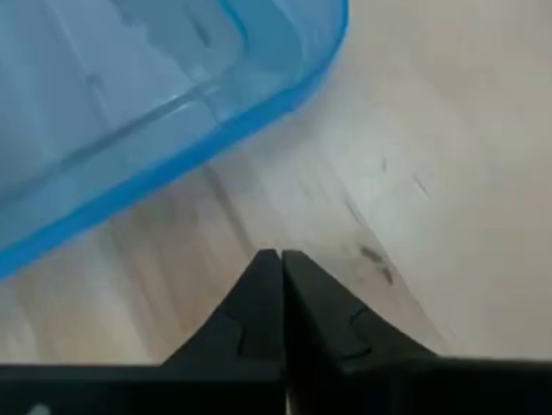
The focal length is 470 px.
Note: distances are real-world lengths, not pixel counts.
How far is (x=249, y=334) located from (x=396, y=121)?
0.236 feet

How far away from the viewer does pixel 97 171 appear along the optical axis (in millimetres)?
119

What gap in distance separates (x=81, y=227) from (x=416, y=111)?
0.088 m

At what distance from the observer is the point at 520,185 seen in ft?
0.372

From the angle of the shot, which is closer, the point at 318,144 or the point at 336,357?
the point at 336,357

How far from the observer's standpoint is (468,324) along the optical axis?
108 mm

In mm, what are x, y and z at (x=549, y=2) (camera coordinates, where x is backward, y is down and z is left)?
(-122, -51, -68)

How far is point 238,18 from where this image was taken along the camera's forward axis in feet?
0.416

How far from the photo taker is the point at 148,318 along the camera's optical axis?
0.363ft

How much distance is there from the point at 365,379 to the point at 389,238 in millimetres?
60

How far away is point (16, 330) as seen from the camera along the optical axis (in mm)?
112

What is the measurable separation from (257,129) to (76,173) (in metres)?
0.049

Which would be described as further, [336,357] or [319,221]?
[319,221]

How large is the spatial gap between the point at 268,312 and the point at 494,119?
0.078 meters

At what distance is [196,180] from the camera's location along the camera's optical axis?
116 millimetres

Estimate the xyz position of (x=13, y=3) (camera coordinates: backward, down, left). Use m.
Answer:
(-0.132, -0.062, 0.079)

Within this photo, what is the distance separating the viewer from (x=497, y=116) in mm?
117

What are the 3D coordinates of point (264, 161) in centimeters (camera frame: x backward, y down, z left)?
(-11.7, -1.1, 0.3)

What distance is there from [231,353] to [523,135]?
0.091 m

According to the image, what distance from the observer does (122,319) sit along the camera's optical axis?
0.111 metres
